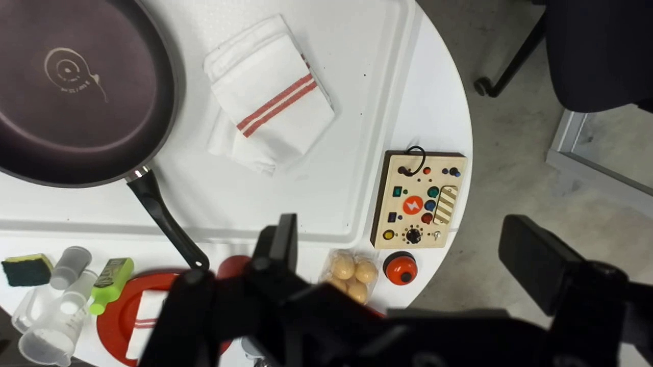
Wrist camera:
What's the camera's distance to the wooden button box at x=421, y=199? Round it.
It's 70 cm away.
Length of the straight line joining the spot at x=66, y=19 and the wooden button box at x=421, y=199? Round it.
approx 61 cm
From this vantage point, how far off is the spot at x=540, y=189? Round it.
It's roughly 175 cm from the lens.
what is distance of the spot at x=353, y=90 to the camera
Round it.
Estimated at 61 cm.
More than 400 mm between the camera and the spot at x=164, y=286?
yes
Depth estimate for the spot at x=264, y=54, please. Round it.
Somewhere near 53 cm.
